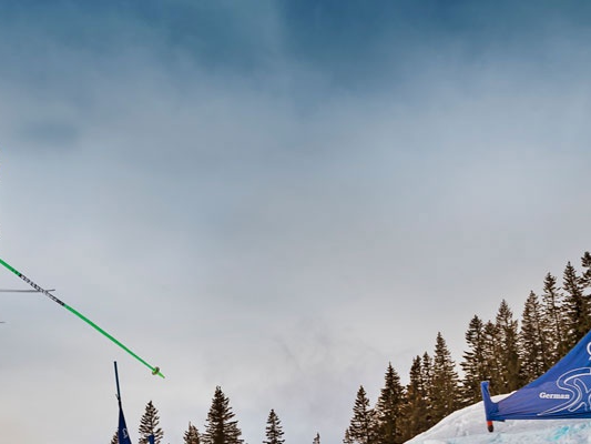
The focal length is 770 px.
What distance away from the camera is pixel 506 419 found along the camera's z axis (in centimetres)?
1683

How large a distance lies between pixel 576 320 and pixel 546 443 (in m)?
47.8

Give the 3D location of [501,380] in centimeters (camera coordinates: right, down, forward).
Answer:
(1488, 1161, 5892)

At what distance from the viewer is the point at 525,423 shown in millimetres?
24452

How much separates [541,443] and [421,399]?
48.2m

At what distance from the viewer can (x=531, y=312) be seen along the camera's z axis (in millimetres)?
63747

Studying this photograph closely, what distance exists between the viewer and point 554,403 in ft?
51.5

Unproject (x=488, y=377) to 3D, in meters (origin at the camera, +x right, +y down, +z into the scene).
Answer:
(14.42, 11.86, 60.94)

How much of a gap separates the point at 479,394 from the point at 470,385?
2230mm

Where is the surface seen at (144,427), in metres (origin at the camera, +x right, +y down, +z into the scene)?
(-11.42, 15.49, 56.95)

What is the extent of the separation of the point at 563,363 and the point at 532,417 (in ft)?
4.38

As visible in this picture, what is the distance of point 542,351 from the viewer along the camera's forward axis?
60.9 meters

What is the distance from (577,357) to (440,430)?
1394cm

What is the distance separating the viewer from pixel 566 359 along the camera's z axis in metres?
15.8

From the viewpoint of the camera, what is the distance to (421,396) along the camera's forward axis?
60.5 m

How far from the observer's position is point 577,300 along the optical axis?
59230 mm

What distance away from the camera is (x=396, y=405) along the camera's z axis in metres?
61.8
